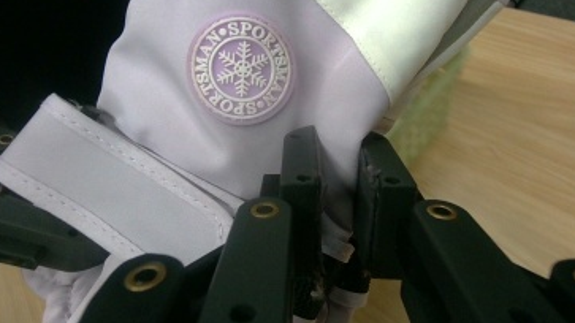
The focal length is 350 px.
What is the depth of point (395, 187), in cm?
7.5
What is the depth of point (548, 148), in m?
0.277
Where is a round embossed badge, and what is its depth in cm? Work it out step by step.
Position in the image: (239, 62)
Opposite edges: (203, 32), (280, 108)
Span in the image = sqrt((280 - 203)^2 + (108 - 32)^2) = 108 px
Actual span ≈ 2.8 cm
Depth = focal length * actual span / span in the image = 350 * 2.8 / 108 = 9.1 cm
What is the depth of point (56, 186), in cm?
9.6
